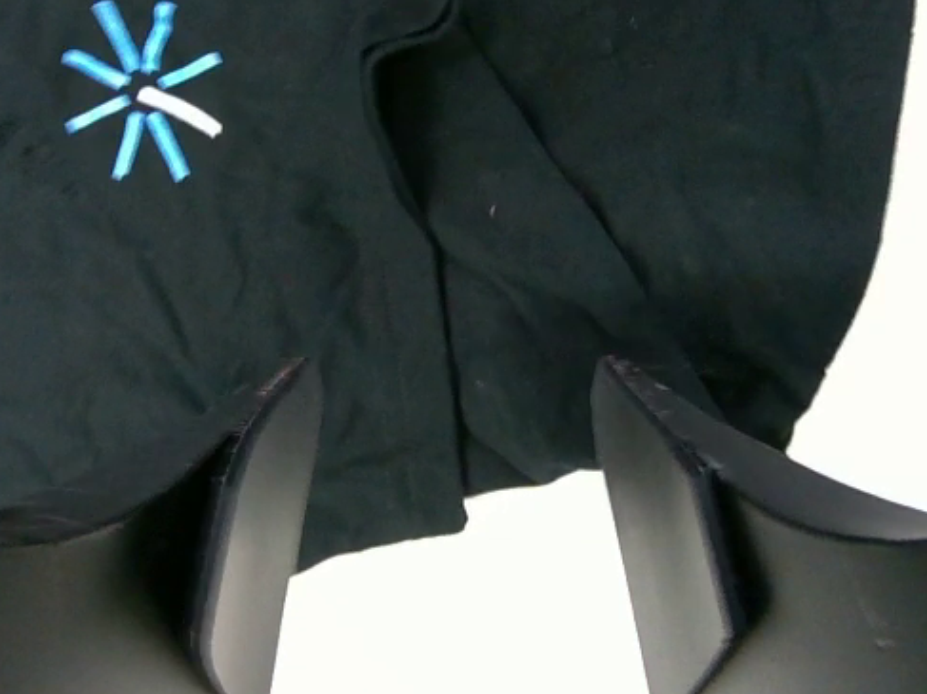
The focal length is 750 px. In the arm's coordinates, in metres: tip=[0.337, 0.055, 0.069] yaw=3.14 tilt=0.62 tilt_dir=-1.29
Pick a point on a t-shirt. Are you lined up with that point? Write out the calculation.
T-shirt: pixel (452, 111)
Where the gripper would land, going straight down: (502, 286)
Gap right in the image ~ -0.013 m
Gap up in the image ~ 0.048 m
Image right, in the arm's axes = (cos(yaw), sin(yaw)) = (cos(3.14), sin(3.14)) = (-1.000, 0.002)
Image up, in the arm's axes = (-sin(yaw), cos(yaw)) = (-0.002, -1.000)
Move = gap right * image right + gap up * image up = -0.013 * (-1.000, 0.002) + 0.048 * (-0.002, -1.000) = (0.013, -0.048) m
Goal = tip + move = (0.337, 0.055) + (0.013, -0.048) = (0.350, 0.007) m
Length of the move = sqrt(0.013**2 + (-0.048)**2) = 0.050 m
Lined up (within 0.02 m)? 0.050 >= 0.02, so no
